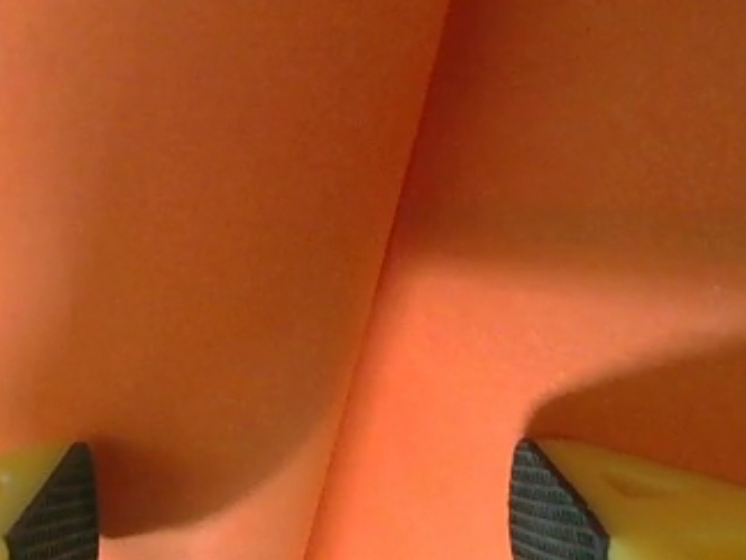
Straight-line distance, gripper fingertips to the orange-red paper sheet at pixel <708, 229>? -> 4.8 centimeters.
